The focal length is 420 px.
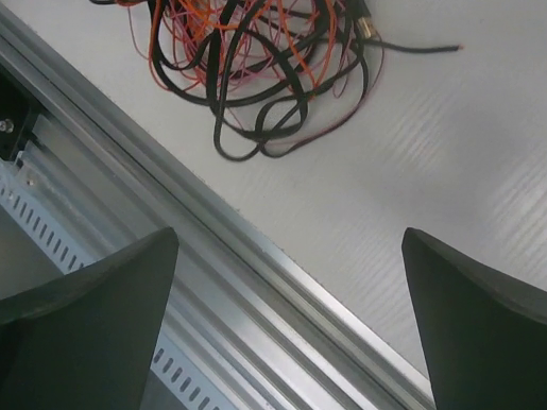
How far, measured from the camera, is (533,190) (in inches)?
9.09

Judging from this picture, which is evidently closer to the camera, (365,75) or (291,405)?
(365,75)

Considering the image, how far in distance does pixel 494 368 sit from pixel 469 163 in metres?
0.186

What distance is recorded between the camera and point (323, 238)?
28.9 centimetres

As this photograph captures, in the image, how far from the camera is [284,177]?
29.5cm

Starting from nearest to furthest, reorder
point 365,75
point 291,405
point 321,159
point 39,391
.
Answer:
point 39,391 → point 365,75 → point 321,159 → point 291,405

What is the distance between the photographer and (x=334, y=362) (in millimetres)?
296

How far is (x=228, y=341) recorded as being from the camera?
1.085 feet

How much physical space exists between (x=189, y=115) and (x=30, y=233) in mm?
222

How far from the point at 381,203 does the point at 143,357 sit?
18.8 centimetres

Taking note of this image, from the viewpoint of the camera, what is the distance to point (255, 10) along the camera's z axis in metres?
0.265

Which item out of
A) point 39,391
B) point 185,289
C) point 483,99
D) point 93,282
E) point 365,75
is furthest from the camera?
point 185,289

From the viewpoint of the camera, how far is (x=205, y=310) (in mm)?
337

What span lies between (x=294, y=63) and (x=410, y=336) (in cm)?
19.8

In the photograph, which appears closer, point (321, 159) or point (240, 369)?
point (321, 159)

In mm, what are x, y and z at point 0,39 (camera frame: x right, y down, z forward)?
(-263, -159, 402)

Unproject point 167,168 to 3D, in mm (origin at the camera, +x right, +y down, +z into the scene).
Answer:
(-86, -30, 338)

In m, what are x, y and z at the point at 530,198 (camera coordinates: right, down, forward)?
(0.149, -0.004, 0.232)

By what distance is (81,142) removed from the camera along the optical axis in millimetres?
373

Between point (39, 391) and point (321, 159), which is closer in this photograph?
point (39, 391)

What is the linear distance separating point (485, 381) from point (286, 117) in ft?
0.744

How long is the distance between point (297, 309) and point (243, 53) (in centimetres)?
18.4

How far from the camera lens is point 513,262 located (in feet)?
0.788
